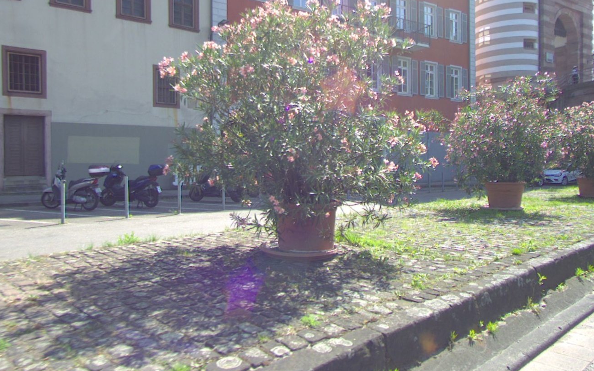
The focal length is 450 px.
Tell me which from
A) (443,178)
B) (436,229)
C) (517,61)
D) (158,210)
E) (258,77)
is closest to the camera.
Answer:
(258,77)

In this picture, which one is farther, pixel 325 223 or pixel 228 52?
pixel 325 223

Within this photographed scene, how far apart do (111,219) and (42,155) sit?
654 cm

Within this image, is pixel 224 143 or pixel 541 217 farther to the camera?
pixel 541 217

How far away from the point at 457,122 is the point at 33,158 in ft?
46.3

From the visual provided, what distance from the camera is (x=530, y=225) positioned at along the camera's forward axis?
7.66 m

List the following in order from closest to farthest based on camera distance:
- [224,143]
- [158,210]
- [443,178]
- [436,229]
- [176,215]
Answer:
[224,143] < [436,229] < [176,215] < [158,210] < [443,178]

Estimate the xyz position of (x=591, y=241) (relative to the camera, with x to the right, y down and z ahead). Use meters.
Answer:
(3.85, 0.69, 6.31)

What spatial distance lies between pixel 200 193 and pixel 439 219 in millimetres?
5282

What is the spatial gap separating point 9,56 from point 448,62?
25820mm

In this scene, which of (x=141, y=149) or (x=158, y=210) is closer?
(x=158, y=210)

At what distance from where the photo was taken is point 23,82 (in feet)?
49.9

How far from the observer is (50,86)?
616 inches

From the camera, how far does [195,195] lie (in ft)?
15.3

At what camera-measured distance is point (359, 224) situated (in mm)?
7637

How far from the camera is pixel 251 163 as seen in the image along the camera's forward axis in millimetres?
3849

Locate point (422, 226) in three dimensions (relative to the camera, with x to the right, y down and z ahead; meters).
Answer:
(1.99, 0.62, 7.47)

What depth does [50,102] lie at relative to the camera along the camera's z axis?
15671 mm

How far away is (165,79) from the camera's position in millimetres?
4251

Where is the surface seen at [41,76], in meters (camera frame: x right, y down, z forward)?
(-9.34, -3.82, 15.48)

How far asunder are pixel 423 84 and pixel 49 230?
81.7 ft

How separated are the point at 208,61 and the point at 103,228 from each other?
695 centimetres

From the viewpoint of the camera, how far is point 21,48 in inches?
588
